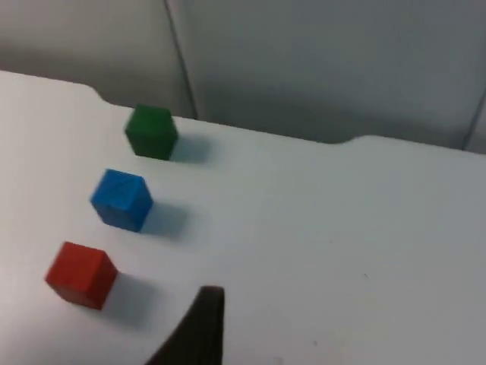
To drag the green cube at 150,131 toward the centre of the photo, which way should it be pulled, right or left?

Right

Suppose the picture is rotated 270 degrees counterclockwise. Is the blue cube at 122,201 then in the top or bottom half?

Top

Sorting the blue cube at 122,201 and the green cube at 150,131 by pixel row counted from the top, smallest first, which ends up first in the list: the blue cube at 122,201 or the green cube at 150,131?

The green cube

